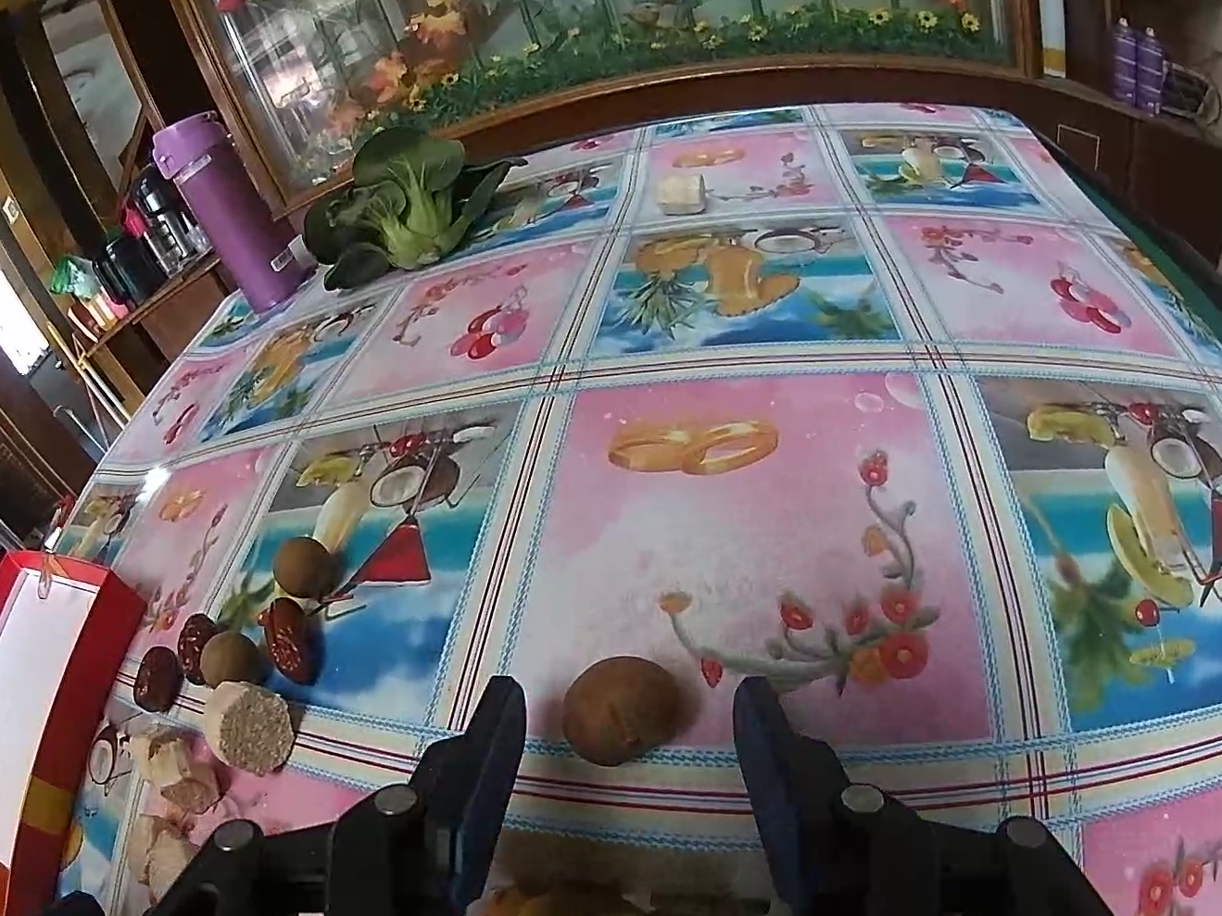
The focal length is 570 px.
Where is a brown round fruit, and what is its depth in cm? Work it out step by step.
Location: (623, 708)
Edges: (565, 736), (675, 680)
Size in the image = sqrt((675 - 565)^2 + (736 - 680)^2) = 123 px
Physical size: about 2.7 cm
Depth = focal length * physical size / size in the image = 570 * 2.7 / 123 = 12.5 cm
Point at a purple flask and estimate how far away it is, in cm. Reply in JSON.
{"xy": [242, 247], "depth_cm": 37.9}
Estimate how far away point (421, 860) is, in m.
0.065
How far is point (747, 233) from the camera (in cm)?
26.6
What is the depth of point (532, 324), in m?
0.252
